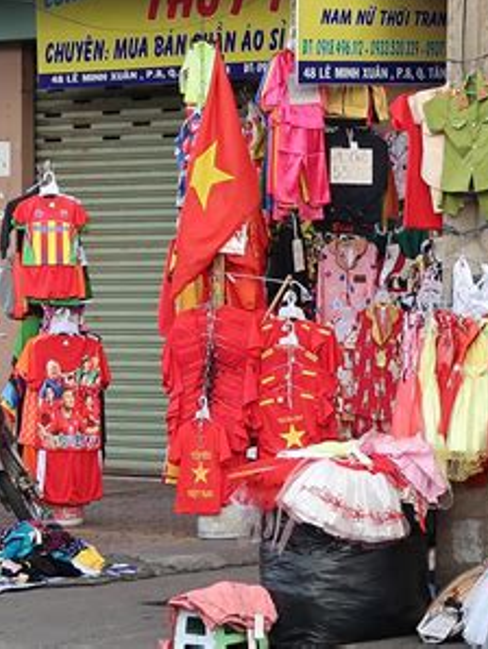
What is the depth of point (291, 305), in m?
12.570
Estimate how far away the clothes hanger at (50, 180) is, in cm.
1356.2
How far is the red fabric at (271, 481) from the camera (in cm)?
934.4
